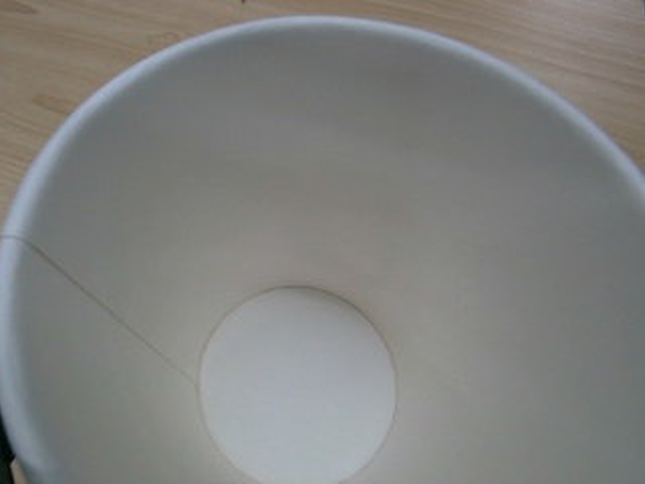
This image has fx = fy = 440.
Query: With the surface at 53,37 as zero, what's the depth of the surface at 641,27 in metres? Digits only.
Result: 0.056
Query: With the surface at 49,67 as zero, what's the depth of the surface at 629,83 in metres? Digits only.
Result: 0.041
Query: With the surface at 73,95 as zero, what's the depth of the surface at 182,25 in metres? Digits only.
Result: 0.032
Query: distance from camera to the surface at 59,65 in metres? Digits only.
Result: 0.197
